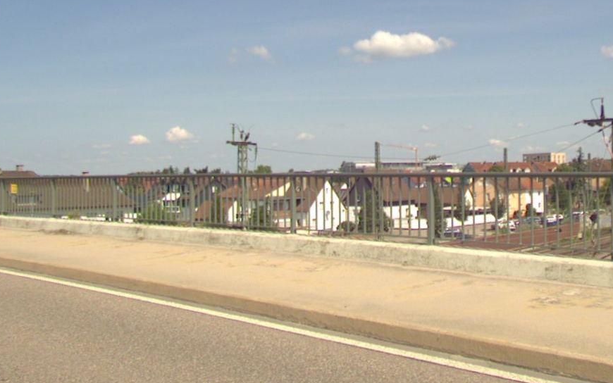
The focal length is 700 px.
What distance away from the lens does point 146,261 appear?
1003 cm

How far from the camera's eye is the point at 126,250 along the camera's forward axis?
11489mm

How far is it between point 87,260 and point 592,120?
2024 centimetres

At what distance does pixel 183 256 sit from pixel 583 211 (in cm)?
572

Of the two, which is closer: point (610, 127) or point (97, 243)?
point (97, 243)

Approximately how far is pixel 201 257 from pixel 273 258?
3.66 ft

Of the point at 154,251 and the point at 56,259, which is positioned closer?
the point at 56,259

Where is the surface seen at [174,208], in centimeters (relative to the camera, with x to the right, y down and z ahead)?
(-228, 26, 1253)

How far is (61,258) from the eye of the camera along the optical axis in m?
10.8

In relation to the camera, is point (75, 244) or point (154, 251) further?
point (75, 244)

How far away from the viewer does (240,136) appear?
3860cm

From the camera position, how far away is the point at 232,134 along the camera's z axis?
123 ft

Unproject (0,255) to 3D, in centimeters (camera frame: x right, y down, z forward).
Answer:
(-476, 95, 1148)

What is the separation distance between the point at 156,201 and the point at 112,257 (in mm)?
2414

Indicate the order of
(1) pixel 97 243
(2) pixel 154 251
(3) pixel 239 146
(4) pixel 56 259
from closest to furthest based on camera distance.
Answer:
(4) pixel 56 259 → (2) pixel 154 251 → (1) pixel 97 243 → (3) pixel 239 146

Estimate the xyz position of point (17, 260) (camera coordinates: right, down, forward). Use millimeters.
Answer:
(-4211, 963, 10759)

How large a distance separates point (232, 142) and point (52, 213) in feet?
72.5

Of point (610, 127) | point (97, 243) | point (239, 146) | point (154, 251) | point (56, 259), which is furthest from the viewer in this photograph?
point (239, 146)

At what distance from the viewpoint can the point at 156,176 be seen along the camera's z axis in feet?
42.4

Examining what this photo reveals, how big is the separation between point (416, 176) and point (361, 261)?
1.34m

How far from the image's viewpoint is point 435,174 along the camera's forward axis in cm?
856

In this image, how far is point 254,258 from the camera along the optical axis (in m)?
9.98

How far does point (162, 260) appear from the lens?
9.95 metres
